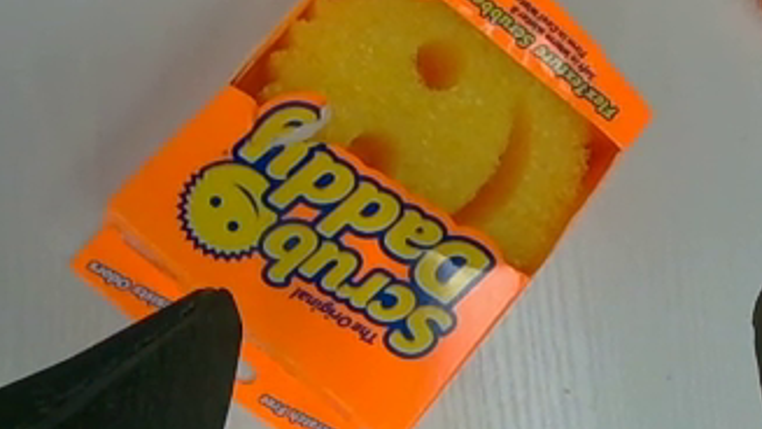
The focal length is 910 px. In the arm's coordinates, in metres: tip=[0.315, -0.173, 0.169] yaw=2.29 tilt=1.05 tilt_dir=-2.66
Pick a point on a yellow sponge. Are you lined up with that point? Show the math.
Yellow sponge: pixel (436, 110)
Where the gripper would land if lowered vertically: (346, 312)
Offset right in the picture ≈ 0.027 m
Offset up in the picture ≈ 0.059 m
Picture right, in the arm's axes = (cos(yaw), sin(yaw)) = (cos(2.29), sin(2.29)) = (-0.659, 0.752)
Picture up, in the arm's axes = (-sin(yaw), cos(yaw)) = (-0.752, -0.659)
Move = offset right × picture right + offset up × picture up = 0.027 × (-0.659, 0.752) + 0.059 × (-0.752, -0.659) = (-0.062, -0.019) m
Target = tip + move = (0.315, -0.173) + (-0.062, -0.019) = (0.253, -0.192) m
Length of the move = √((-0.062)² + (-0.019)²) = 0.065 m
Lined up (within 0.02 m)? 0.065 ≥ 0.02, so no
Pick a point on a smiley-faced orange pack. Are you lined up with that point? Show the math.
Smiley-faced orange pack: pixel (406, 148)
Where the gripper would land if lowered vertically: (346, 312)
Offset right in the picture ≈ 0.017 m
Offset up in the picture ≈ 0.047 m
Picture right, in the arm's axes = (cos(yaw), sin(yaw)) = (cos(2.29), sin(2.29)) = (-0.659, 0.752)
Picture up, in the arm's axes = (-sin(yaw), cos(yaw)) = (-0.752, -0.659)
Move = offset right × picture right + offset up × picture up = 0.017 × (-0.659, 0.752) + 0.047 × (-0.752, -0.659) = (-0.047, -0.018) m
Target = tip + move = (0.315, -0.173) + (-0.047, -0.018) = (0.268, -0.191) m
Length of the move = √((-0.047)² + (-0.018)²) = 0.050 m
Lined up (within 0.02 m)? 0.050 ≥ 0.02, so no
